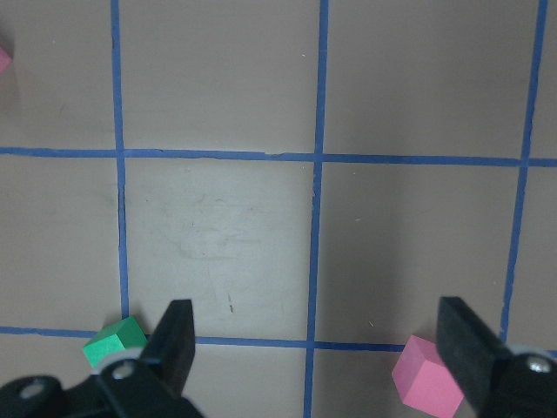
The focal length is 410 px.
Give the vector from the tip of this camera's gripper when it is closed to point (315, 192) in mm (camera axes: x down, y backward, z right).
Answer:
(-56, -329, 24)

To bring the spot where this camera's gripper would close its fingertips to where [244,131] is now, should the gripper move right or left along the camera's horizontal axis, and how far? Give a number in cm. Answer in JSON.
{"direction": "left", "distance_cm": 6.0}

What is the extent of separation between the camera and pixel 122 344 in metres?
0.479

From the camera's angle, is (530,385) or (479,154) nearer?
(530,385)

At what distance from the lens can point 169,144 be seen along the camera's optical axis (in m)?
0.486

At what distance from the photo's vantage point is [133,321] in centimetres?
51.8

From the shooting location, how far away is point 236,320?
52.0 cm

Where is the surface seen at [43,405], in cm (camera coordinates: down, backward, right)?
(4.3, -8.8, -5.3)

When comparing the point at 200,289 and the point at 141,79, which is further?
the point at 200,289

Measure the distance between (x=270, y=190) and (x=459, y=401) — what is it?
0.325 m

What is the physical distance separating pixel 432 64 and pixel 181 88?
0.289m

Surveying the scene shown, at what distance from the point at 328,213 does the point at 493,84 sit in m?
0.237

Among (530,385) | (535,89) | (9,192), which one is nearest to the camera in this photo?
(530,385)

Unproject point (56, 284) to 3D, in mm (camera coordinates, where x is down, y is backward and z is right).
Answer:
(99, -521, -294)

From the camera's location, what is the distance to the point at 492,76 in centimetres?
46.0

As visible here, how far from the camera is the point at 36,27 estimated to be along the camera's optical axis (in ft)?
1.539

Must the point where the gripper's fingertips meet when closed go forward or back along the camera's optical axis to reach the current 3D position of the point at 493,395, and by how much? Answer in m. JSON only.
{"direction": "back", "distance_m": 0.074}

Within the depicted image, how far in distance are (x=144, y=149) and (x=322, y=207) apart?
0.225m

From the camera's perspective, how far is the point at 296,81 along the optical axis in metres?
0.468

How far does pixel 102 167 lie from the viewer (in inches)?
19.42

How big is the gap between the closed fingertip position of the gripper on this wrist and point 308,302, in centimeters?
36.2

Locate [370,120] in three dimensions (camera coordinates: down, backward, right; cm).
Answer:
(-10.1, -47.2, 9.8)

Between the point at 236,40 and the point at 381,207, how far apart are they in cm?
25.7

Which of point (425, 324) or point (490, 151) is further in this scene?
point (425, 324)

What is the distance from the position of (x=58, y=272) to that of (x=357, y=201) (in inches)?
15.22

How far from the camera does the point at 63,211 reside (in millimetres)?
504

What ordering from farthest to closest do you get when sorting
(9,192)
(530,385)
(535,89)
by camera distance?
(9,192) > (535,89) > (530,385)
